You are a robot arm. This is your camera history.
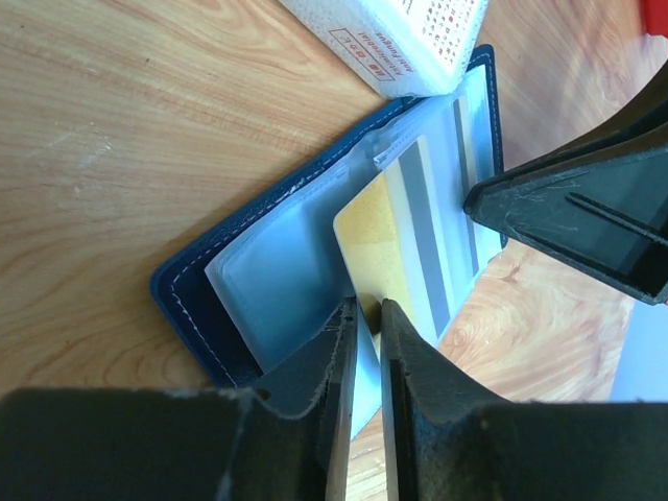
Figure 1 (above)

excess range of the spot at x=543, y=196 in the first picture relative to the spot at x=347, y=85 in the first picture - 0.024 metres
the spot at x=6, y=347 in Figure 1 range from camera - 0.092 metres
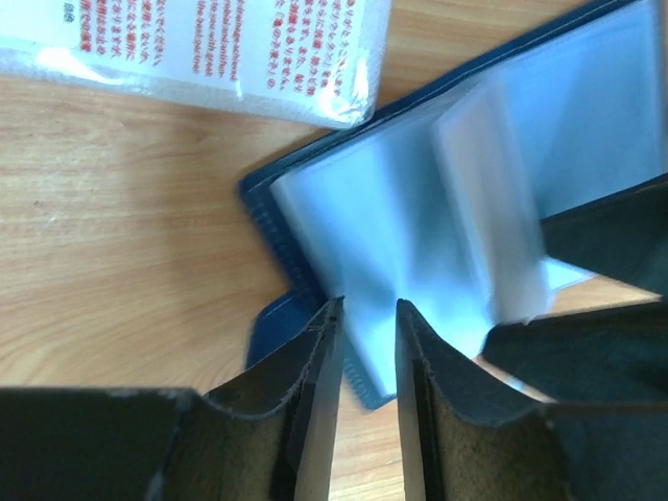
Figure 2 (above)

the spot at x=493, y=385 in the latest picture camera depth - 0.078 metres
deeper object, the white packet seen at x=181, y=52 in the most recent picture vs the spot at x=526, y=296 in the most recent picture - The spot at x=526, y=296 in the most recent picture
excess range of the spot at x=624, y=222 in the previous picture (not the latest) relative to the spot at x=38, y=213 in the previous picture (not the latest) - 0.070 metres
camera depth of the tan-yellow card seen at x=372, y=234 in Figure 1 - 0.143 metres
